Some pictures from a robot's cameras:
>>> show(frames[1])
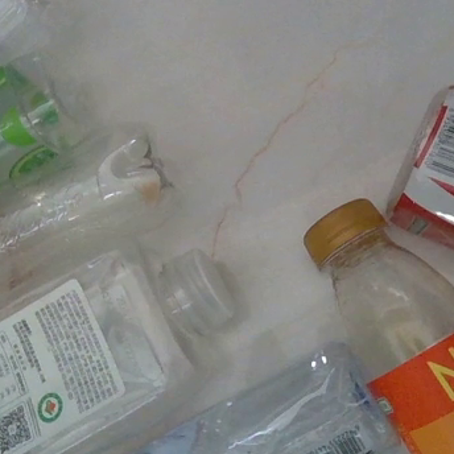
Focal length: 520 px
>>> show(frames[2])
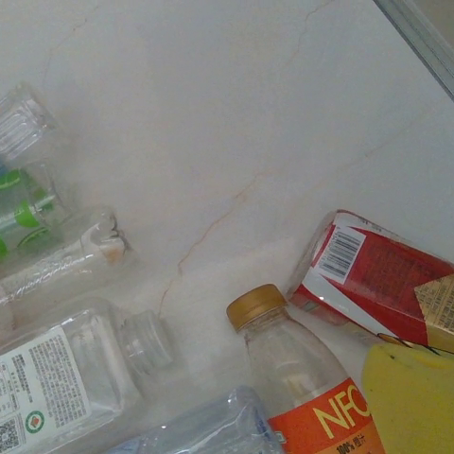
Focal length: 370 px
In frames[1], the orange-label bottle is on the right.
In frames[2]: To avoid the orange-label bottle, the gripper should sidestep left.
